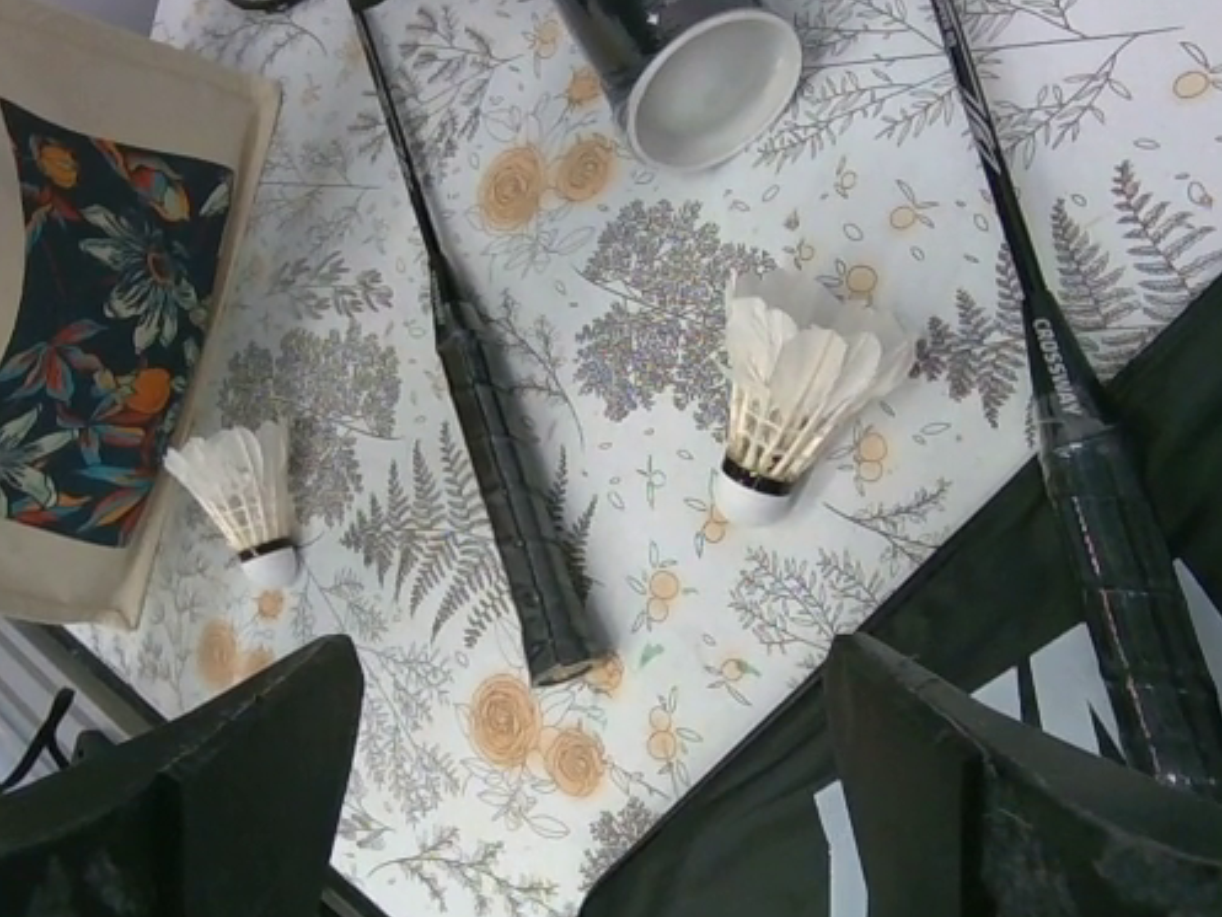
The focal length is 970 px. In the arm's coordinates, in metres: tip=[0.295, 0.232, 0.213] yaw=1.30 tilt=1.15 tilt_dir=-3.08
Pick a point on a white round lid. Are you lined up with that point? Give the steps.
White round lid: at (721, 82)
Going straight down, the gripper lands at: (965, 678)
Error right in the picture ~ -0.060 m
Error up in the picture ~ 0.216 m
Picture right, in the arm's axes = (cos(yaw), sin(yaw)) = (cos(1.30), sin(1.30)) = (0.267, 0.964)
Picture up, in the arm's axes = (-sin(yaw), cos(yaw)) = (-0.964, 0.267)
Move = error right * picture right + error up * picture up = -0.060 * (0.267, 0.964) + 0.216 * (-0.964, 0.267) = (-0.224, 0.000) m
Goal = tip + move = (0.295, 0.232) + (-0.224, 0.000) = (0.071, 0.232) m
Distance to move = sqrt((-0.224)**2 + 0.000**2) = 0.224 m
Lined up (within 0.02 m)? 0.224 >= 0.02, so no
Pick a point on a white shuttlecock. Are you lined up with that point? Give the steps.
White shuttlecock: at (234, 470)
Going straight down, the gripper lands at: (965, 678)
Error right in the picture ~ -0.327 m
Error up in the picture ~ 0.109 m
Picture right, in the arm's axes = (cos(yaw), sin(yaw)) = (cos(1.30), sin(1.30)) = (0.267, 0.964)
Picture up, in the arm's axes = (-sin(yaw), cos(yaw)) = (-0.964, 0.267)
Move = error right * picture right + error up * picture up = -0.327 * (0.267, 0.964) + 0.109 * (-0.964, 0.267) = (-0.192, -0.286) m
Goal = tip + move = (0.295, 0.232) + (-0.192, -0.286) = (0.103, -0.054) m
Distance to move = sqrt((-0.192)**2 + (-0.286)**2) = 0.344 m
Lined up (within 0.02 m)? 0.344 >= 0.02, so no
